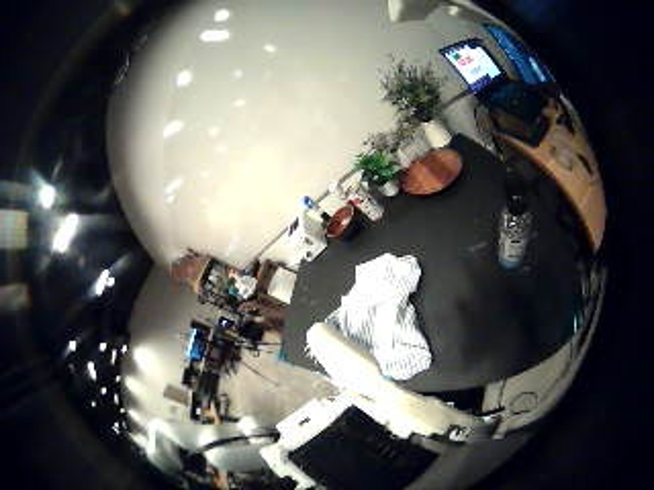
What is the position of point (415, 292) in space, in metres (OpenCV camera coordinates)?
(0.246, 0.140, 0.372)

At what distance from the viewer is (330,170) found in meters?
0.851

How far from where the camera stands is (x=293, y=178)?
92.2cm

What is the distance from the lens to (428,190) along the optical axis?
0.470 meters

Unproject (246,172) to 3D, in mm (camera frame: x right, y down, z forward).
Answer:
(-539, -472, 918)

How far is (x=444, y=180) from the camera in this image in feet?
1.408

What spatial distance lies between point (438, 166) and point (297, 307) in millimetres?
925

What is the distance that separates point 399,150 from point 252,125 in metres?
0.787

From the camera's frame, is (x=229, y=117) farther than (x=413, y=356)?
Yes

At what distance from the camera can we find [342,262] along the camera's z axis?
0.700 meters

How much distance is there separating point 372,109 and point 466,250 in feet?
2.316

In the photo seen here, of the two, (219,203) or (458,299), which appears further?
(219,203)

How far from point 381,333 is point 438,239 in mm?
311

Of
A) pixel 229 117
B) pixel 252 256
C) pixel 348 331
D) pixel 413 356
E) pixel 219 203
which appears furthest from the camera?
pixel 252 256

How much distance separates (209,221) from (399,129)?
1757 mm

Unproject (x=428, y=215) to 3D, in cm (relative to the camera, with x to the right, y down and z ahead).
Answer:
(35.1, -9.1, 46.4)

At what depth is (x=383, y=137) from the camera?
0.579 m

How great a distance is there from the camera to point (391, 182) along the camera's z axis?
1.935 feet

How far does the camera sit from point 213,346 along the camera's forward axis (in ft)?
9.391

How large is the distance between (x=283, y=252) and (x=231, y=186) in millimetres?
796

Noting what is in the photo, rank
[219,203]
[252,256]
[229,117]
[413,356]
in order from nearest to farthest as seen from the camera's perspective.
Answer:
1. [413,356]
2. [229,117]
3. [219,203]
4. [252,256]

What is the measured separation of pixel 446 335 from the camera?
0.824ft

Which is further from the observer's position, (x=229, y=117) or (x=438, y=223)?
(x=229, y=117)
